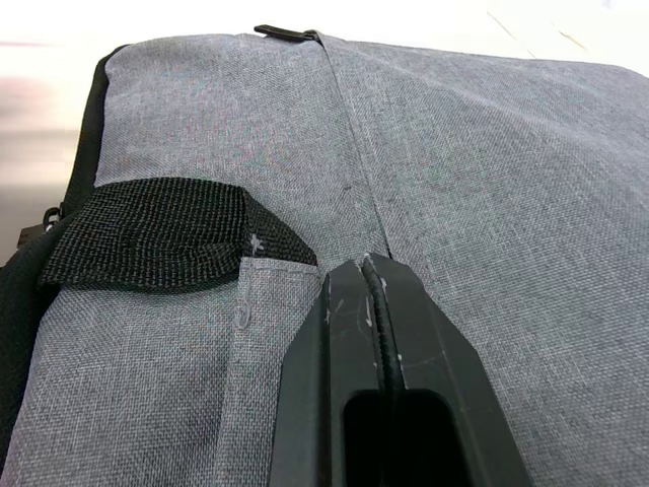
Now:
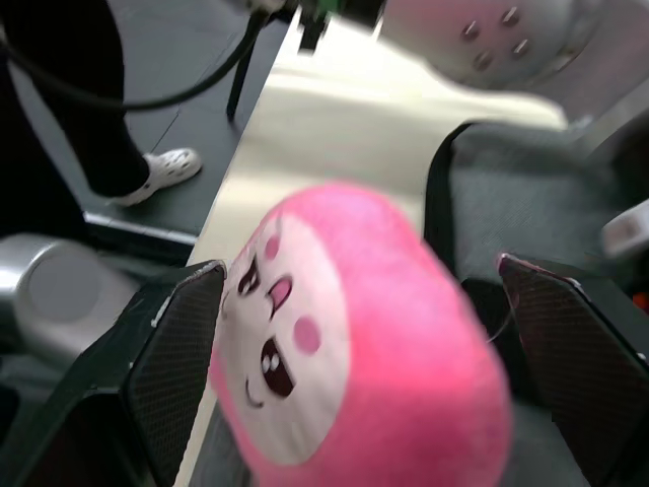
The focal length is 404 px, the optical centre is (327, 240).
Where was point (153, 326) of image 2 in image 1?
on the gripper
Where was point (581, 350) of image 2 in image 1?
on the gripper
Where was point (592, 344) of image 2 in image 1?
on the gripper
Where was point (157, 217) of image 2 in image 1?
out of view
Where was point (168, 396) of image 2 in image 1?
on the gripper
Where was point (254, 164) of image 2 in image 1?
out of view
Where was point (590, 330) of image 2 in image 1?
on the gripper
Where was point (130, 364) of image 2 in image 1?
on the gripper
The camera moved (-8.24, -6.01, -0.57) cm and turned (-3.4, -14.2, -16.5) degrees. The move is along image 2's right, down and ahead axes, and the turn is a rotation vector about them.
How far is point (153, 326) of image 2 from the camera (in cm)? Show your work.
Match in image 1: it moves with the camera, so can't triangulate
Estimated depth ≈ 6.4 cm
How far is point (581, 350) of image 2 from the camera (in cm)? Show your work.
Match in image 1: it moves with the camera, so can't triangulate
Estimated depth ≈ 6.9 cm
